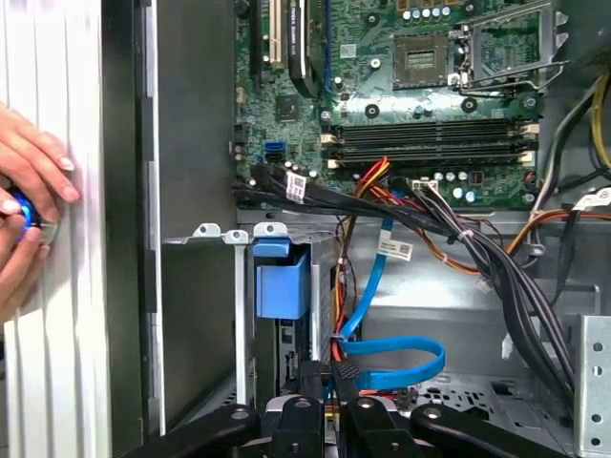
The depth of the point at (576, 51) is 244 mm.
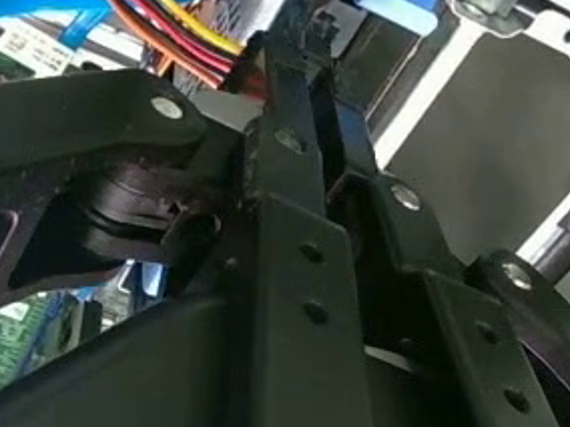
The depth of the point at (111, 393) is 72 mm.
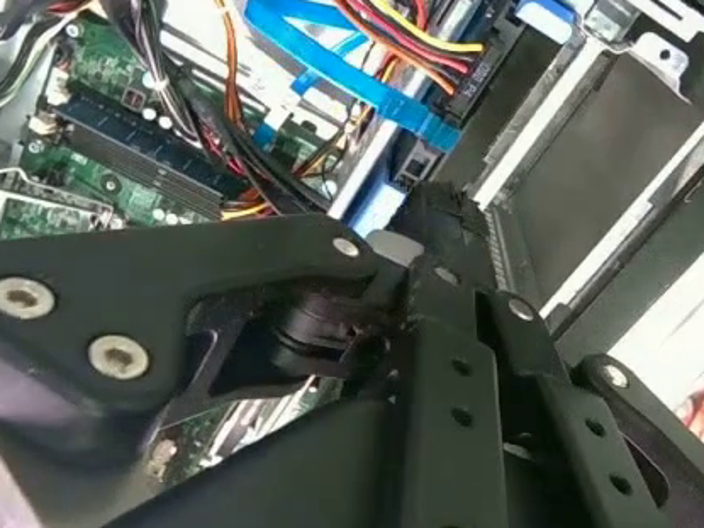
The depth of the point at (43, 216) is 402 mm.
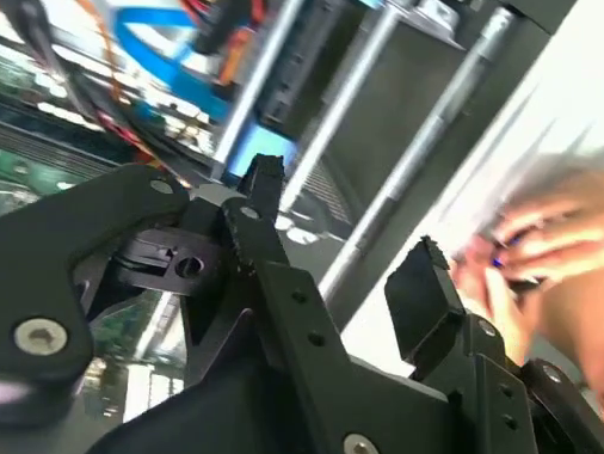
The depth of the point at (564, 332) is 679 mm.
